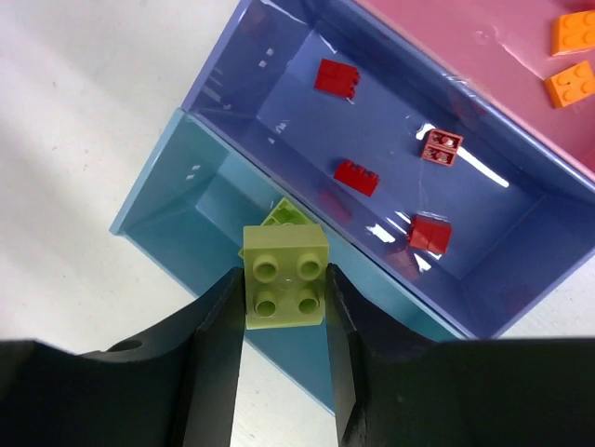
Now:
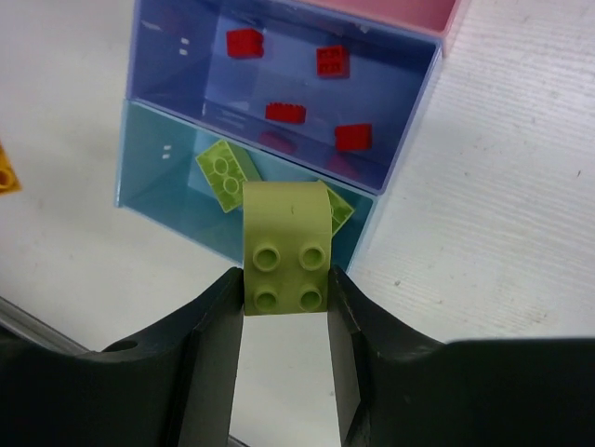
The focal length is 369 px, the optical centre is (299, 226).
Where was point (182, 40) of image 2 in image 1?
[268, 51]
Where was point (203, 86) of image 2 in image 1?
[261, 104]
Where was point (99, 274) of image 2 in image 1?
[31, 266]
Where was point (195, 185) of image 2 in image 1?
[205, 210]
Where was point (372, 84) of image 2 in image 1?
[469, 184]
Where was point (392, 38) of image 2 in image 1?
[557, 174]
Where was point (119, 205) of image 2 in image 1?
[118, 231]
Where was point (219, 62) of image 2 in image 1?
[292, 85]
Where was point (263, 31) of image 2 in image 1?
[362, 72]
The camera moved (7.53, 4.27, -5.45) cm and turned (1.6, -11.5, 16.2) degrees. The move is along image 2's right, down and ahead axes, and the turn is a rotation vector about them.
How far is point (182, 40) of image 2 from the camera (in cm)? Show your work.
Match in image 1: (268, 51)
Lens distortion: small
Corrected for the turn = (268, 51) rotated by (-1.6, 11.5, -16.2) degrees = (296, 70)
Parallax in x = 296 - 182 = 114 px
Pixels from centre = 296 - 299 = -3 px
Depth = (focal length × move right - pixels from centre × move ahead) / parallax = (369 × 7.53 - (-3) × (-5.45)) / 114 = (2778.57 - 16.35) / 114 = 2762.22 / 114 = 24.2 cm
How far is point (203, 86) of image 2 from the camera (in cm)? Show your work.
Match in image 1: (261, 104)
Lens distortion: small
Corrected for the turn = (261, 104) rotated by (-1.6, 11.5, -16.2) degrees = (304, 121)
Parallax in x = 304 - 203 = 101 px
Pixels from centre = 304 - 299 = 5 px
Depth = (focal length × move right - pixels from centre × move ahead) / parallax = (369 × 7.53 - 5 × (-5.45)) / 101 = (2778.57 - (-27.25)) / 101 = 2805.82 / 101 = 27.8 cm
